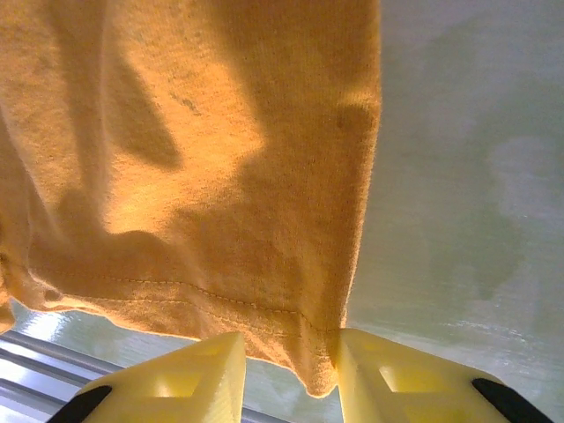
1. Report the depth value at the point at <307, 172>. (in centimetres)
8.4 centimetres
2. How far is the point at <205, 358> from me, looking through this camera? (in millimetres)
75 millimetres
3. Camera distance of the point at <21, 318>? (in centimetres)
16.2 centimetres
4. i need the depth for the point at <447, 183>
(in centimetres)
7.9 centimetres
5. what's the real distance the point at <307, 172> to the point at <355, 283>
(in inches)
1.4 inches
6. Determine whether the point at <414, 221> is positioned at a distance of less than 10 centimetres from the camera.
yes
